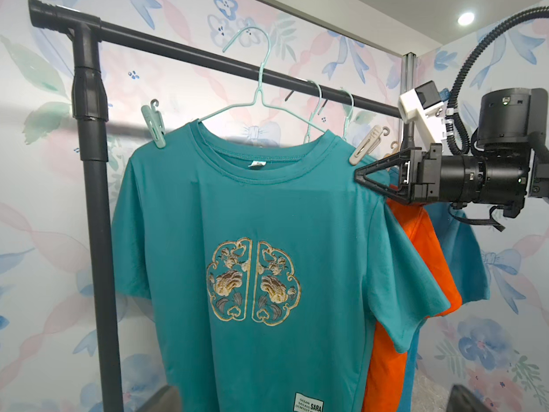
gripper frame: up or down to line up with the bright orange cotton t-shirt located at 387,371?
down
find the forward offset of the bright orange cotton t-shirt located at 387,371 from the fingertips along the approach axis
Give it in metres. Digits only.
0.242
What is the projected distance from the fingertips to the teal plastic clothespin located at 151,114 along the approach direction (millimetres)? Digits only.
365
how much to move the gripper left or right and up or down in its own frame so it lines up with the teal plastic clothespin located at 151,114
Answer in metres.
0.223 left; 0.036 up
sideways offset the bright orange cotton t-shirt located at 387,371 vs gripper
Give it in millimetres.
108 right
